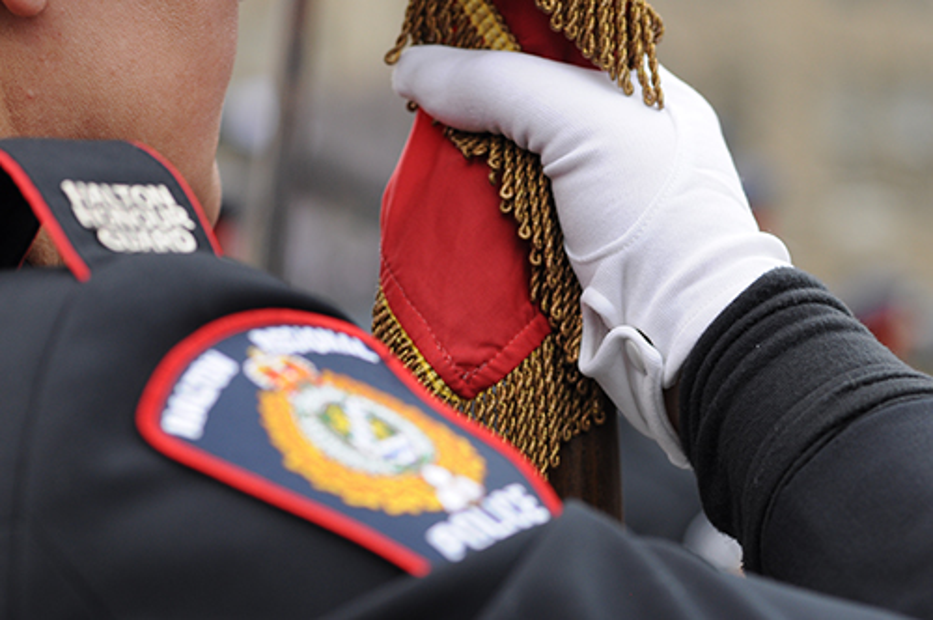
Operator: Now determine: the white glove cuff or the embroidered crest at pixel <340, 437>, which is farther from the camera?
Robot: The white glove cuff.
